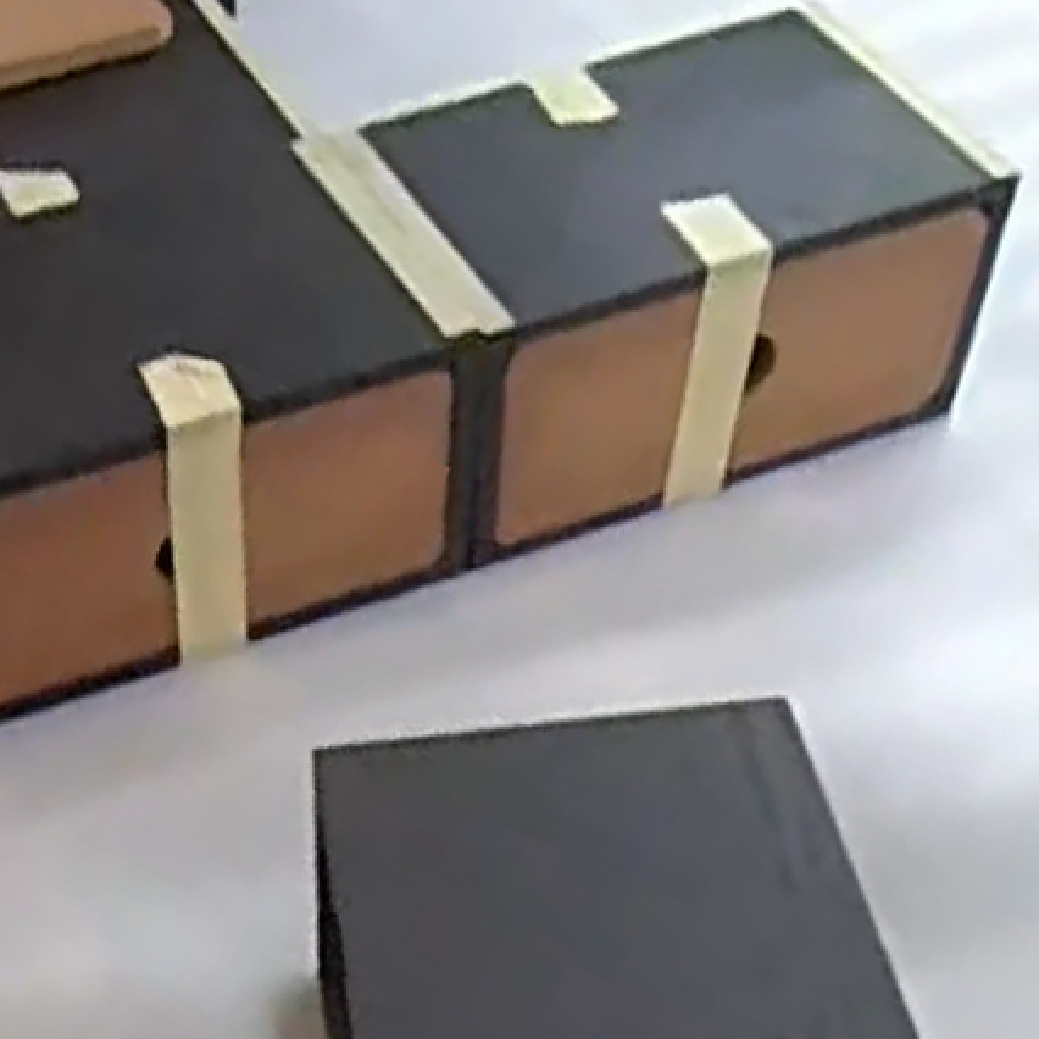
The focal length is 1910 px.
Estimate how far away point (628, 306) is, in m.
0.690
